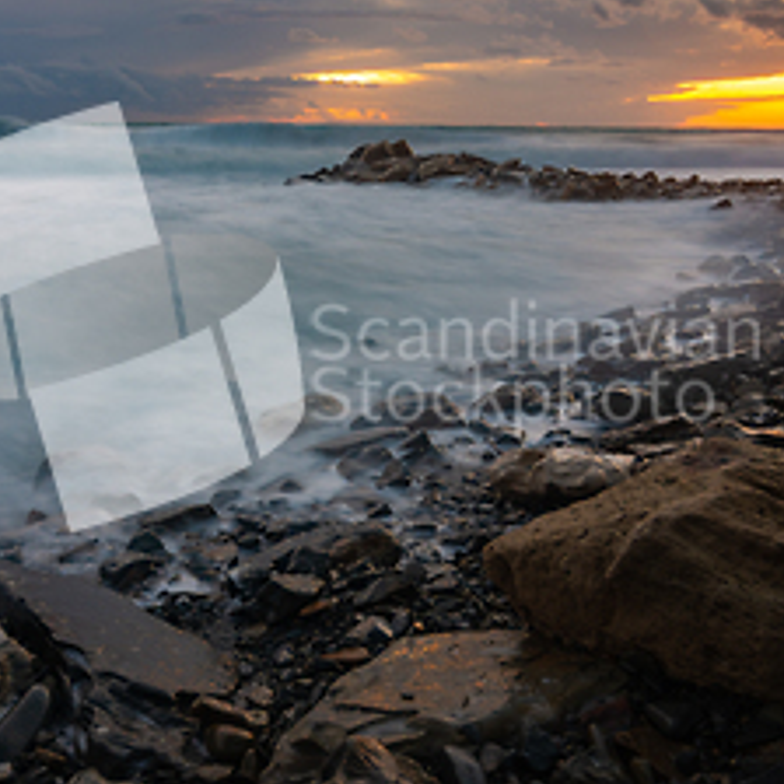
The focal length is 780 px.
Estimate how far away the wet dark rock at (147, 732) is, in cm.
219.0
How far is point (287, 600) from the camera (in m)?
2.840
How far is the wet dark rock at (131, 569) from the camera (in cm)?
325.8
